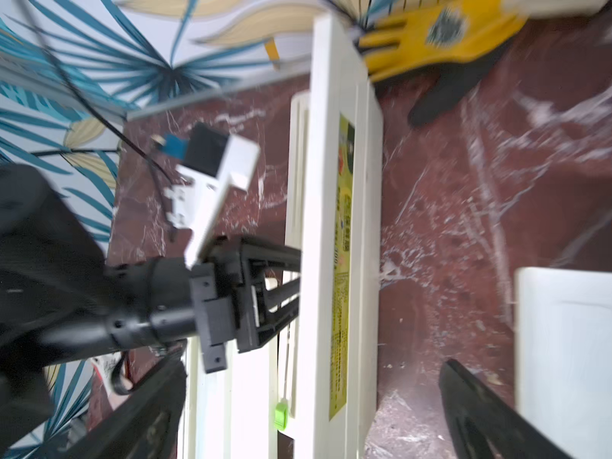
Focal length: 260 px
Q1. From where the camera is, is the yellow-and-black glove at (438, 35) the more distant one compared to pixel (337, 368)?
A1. yes

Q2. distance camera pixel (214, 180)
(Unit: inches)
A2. 6.8 inches

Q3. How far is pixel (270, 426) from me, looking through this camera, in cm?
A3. 28.5 centimetres

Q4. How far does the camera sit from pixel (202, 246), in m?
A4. 0.176 metres

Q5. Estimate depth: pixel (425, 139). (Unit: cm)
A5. 29.5 centimetres

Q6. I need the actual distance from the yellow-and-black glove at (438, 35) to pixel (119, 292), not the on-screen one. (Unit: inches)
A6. 14.6 inches

